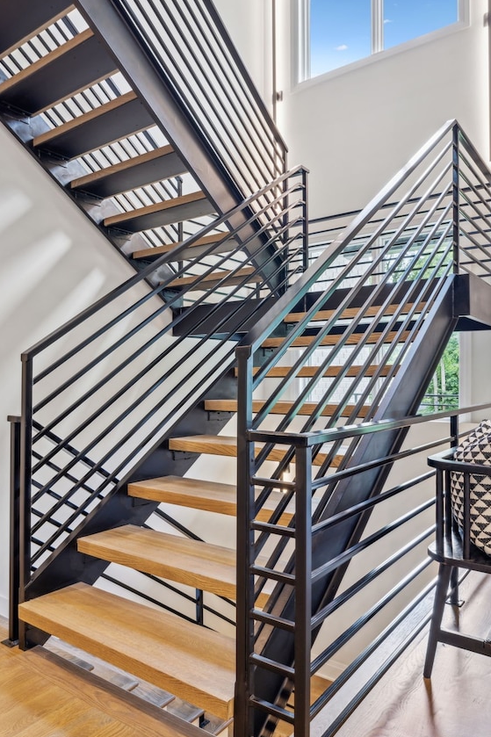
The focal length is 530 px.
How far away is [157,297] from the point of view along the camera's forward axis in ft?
12.3

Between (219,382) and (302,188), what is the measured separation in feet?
4.96

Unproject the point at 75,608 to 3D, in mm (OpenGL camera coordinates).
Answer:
(-638, -902, -1953)

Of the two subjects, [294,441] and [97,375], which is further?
[97,375]

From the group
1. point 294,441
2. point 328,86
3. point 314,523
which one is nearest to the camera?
point 294,441

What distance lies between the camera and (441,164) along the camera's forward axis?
4.53 meters

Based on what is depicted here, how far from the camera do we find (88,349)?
10.6 feet

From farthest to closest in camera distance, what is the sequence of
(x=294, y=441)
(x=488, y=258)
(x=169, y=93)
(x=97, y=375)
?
1. (x=488, y=258)
2. (x=97, y=375)
3. (x=169, y=93)
4. (x=294, y=441)

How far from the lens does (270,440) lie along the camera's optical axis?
4.25 ft

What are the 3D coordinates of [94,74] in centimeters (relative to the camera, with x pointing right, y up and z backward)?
(-73, 143, -257)

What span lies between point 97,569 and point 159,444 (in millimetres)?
615

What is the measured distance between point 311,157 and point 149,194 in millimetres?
2116

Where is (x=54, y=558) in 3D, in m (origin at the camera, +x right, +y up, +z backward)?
(-0.78, -0.77, -2.11)

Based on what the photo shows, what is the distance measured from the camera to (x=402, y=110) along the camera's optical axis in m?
4.75

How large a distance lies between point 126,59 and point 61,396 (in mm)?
1794

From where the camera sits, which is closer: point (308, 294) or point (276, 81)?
point (308, 294)

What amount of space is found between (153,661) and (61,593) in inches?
27.6

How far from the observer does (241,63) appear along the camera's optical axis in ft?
10.0

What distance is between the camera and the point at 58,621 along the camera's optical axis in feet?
6.03

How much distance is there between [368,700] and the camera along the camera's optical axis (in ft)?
5.27

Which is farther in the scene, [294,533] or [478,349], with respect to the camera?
[478,349]

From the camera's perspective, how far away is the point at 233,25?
5315 mm

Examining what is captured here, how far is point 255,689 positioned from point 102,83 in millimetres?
3643
